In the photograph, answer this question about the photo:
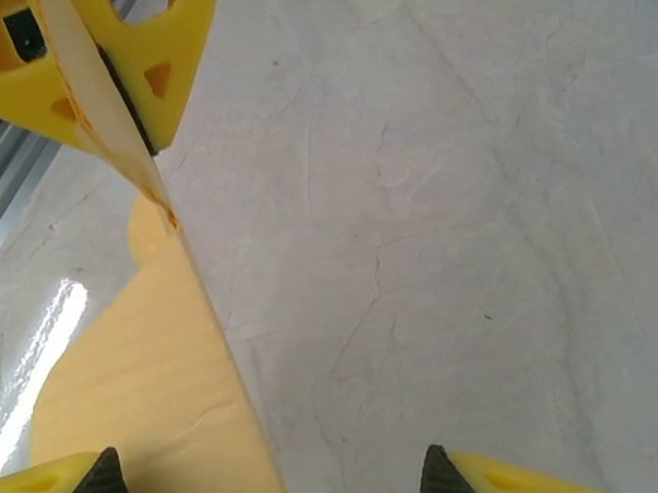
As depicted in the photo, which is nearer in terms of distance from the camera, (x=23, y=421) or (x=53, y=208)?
(x=23, y=421)

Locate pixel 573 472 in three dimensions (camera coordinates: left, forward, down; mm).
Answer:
(-132, 332, 124)

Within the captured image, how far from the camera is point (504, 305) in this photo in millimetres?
379

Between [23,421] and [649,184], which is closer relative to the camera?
[23,421]

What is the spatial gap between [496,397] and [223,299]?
16.9cm

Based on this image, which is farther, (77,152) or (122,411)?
(77,152)

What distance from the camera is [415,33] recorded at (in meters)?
0.50

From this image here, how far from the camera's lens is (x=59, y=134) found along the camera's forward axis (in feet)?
0.30

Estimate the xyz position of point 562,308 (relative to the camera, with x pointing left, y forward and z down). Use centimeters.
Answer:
(-14.5, 38.4, 3.9)

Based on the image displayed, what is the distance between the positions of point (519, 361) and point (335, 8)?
1.045 feet

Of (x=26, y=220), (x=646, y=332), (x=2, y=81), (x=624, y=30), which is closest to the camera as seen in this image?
(x=2, y=81)

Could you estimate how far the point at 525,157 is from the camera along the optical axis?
0.44 m

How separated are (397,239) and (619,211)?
6.35 inches

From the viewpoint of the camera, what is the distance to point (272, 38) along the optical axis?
1.549 ft

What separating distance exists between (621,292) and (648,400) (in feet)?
0.23

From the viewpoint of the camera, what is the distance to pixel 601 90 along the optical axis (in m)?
0.49

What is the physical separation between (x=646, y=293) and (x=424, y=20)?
0.896ft

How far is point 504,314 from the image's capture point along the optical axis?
376mm

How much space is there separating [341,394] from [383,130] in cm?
20.0

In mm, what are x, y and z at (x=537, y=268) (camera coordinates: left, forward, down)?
(-133, 397, 14)

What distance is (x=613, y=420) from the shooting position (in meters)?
0.35

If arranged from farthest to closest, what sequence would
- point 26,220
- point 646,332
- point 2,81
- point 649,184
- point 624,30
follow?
point 624,30
point 649,184
point 646,332
point 26,220
point 2,81

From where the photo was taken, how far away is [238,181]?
0.40 meters
